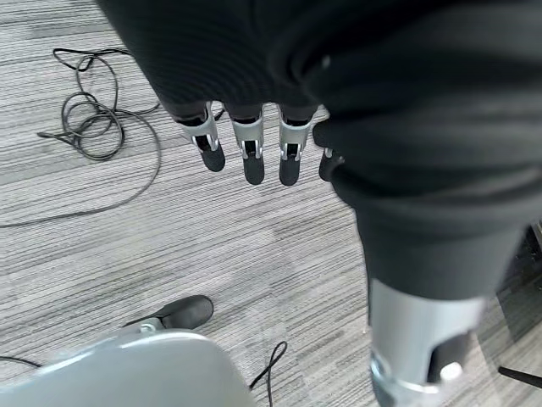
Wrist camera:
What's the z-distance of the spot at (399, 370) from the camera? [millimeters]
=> 78 mm
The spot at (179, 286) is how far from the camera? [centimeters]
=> 56.6 cm
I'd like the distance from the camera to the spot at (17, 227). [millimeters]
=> 503 mm
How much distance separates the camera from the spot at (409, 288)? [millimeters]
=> 62 mm
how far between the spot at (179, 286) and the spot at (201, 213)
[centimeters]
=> 16.5 cm
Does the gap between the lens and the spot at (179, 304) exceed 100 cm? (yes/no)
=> no
